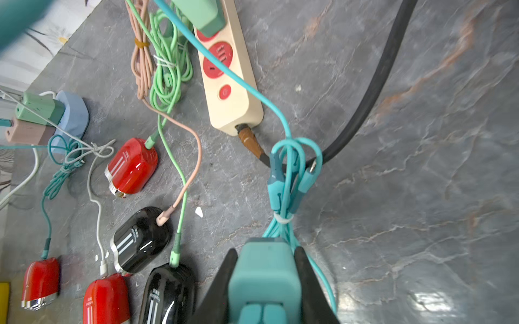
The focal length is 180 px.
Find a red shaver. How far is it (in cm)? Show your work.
Position in the image: (130, 169)
Edges: (112, 192), (146, 148)
Apparent size = sqrt((146 - 112)^2 + (192 - 148)^2) = 56 px
Actual size: about 7.4 cm
Depth = focal length * actual size / apparent size = 180 * 7.4 / 56 = 23.8 cm
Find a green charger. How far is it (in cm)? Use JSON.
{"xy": [47, 106], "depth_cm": 31.3}
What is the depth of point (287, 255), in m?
0.077
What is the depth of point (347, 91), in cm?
15.5
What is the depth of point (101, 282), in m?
0.229
